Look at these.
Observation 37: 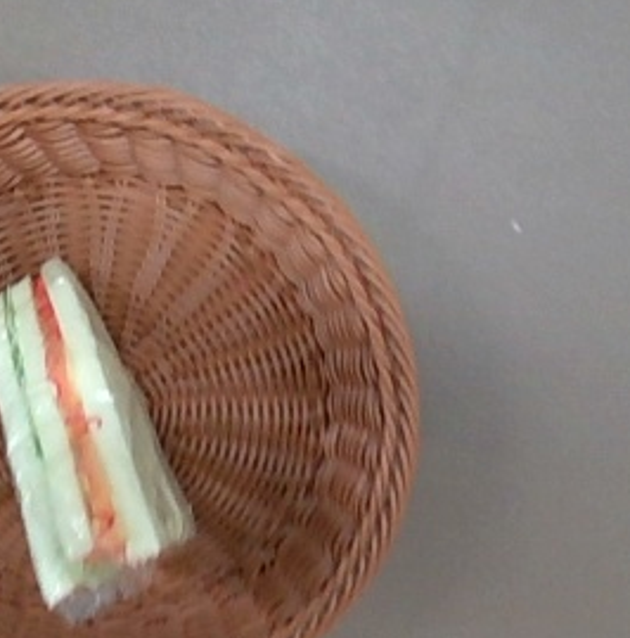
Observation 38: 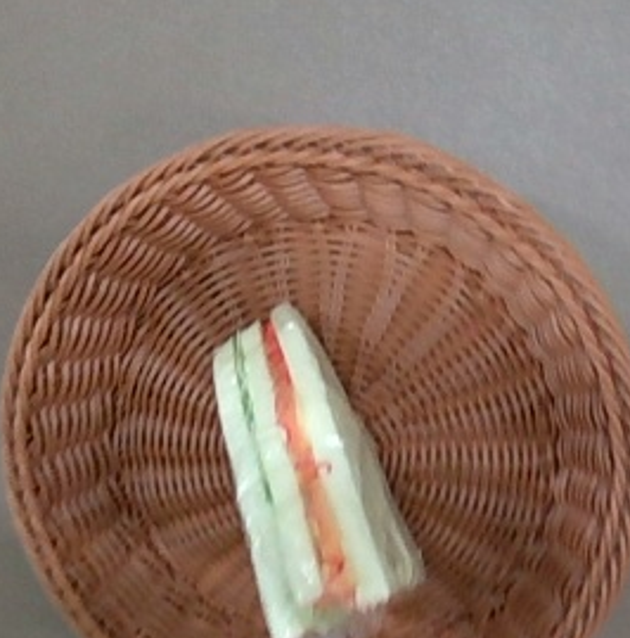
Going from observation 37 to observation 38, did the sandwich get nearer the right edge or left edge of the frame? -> right edge
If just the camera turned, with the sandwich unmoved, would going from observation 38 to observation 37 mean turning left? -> no
